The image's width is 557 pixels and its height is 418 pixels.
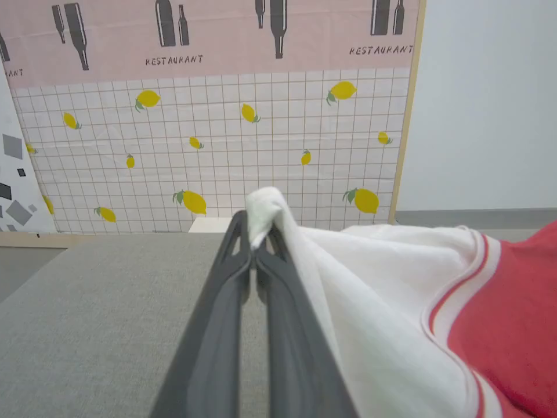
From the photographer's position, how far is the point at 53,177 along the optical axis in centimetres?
94.2

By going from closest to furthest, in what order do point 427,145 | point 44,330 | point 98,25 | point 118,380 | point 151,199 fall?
point 118,380 < point 44,330 < point 98,25 < point 151,199 < point 427,145

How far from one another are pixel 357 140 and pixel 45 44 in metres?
1.01

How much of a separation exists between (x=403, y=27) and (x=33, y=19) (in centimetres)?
107.8

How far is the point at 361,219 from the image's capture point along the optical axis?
3.450ft

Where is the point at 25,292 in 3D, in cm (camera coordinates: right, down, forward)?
(-35.1, 11.9, 34.8)

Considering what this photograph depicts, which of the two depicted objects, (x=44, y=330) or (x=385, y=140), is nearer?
(x=44, y=330)

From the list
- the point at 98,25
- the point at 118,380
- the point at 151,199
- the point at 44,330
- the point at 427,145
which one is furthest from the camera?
the point at 427,145

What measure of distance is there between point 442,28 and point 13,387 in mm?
1324

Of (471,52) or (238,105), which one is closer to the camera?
(238,105)

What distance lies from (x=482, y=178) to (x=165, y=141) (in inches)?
47.98

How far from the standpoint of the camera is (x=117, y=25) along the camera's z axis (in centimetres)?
74.5

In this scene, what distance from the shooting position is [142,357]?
25.9 cm

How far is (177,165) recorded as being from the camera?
94.0 centimetres

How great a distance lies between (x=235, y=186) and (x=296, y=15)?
539 mm

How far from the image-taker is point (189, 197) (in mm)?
993

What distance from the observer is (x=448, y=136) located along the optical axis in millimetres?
1130

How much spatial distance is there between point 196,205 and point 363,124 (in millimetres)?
618

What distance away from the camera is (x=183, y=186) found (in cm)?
97.4

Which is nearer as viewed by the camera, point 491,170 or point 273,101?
point 273,101

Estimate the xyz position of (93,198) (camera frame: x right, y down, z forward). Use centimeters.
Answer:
(-70.1, -3.8, 98.6)

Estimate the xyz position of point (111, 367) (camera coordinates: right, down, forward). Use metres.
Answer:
(-0.156, 0.150, 0.248)

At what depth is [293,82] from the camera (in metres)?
0.85
